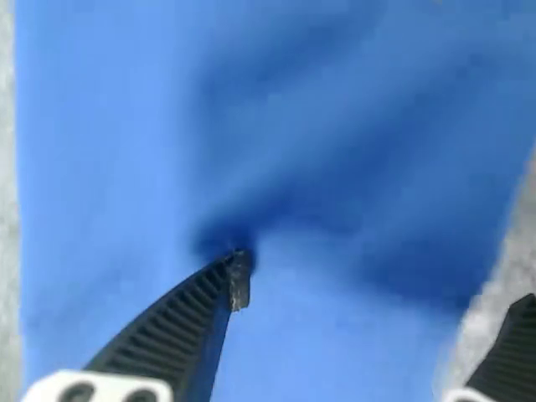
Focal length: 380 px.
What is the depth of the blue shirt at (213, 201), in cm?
13.9
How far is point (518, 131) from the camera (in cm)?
12.0
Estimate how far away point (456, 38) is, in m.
0.11
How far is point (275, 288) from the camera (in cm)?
14.9
